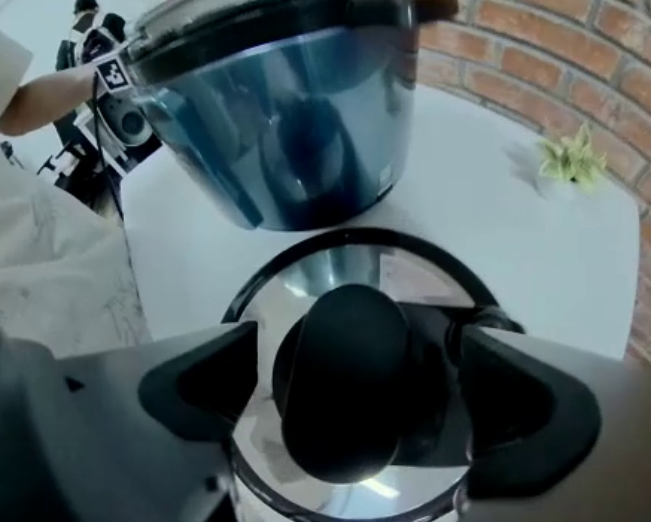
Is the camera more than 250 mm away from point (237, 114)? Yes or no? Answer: No.
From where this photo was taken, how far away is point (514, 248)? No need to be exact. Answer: Looks like 183 mm.
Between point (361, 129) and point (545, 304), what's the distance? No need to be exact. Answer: Somewhere around 228 mm.
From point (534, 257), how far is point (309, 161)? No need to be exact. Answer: About 234 mm.
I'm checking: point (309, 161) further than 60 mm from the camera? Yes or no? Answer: Yes.
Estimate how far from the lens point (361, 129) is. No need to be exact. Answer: Depth: 139 mm.
